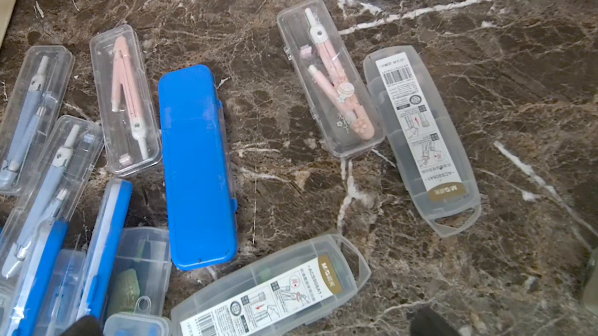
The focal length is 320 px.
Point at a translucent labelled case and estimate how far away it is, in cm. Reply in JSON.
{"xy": [35, 99], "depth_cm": 29.9}
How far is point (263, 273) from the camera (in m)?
0.218
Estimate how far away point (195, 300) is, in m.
0.220
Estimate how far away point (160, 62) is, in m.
0.307
